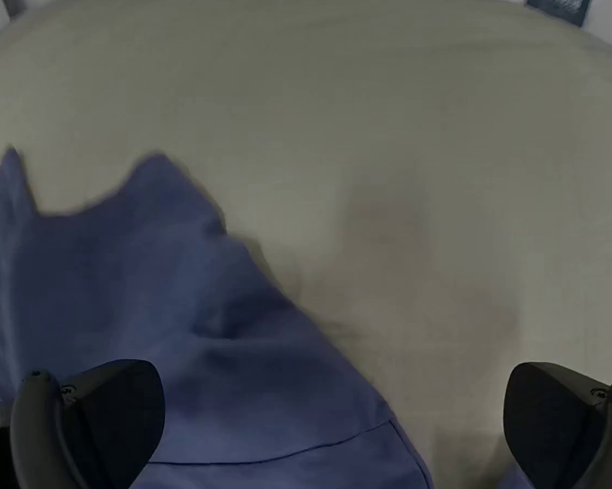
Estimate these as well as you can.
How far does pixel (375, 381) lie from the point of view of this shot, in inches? It's roughly 5.0 inches from the lens.
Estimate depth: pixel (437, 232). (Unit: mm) 159 millimetres, roughly.
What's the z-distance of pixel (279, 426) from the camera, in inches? Estimated at 4.6 inches.
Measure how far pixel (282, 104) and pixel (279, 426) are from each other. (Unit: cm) About 20.2 centimetres apart.
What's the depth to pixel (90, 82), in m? Estimated at 0.250 metres.
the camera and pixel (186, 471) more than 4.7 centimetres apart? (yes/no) yes
